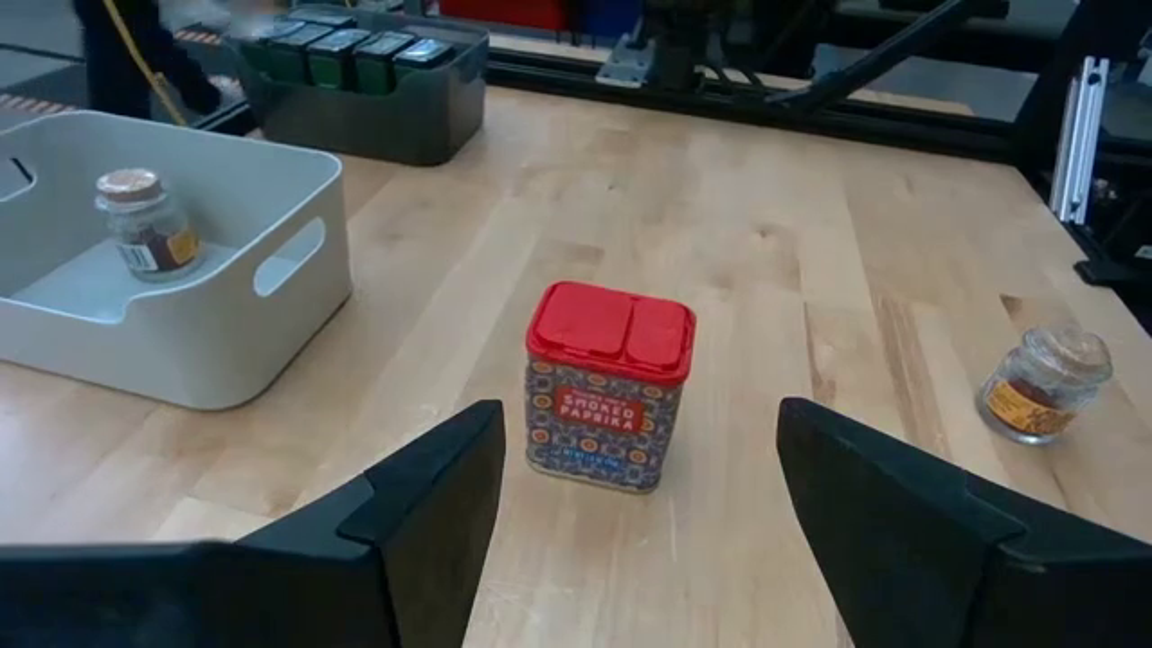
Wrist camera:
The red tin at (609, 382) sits 22.8 centimetres from the camera.
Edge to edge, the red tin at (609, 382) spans 6.1 centimetres.
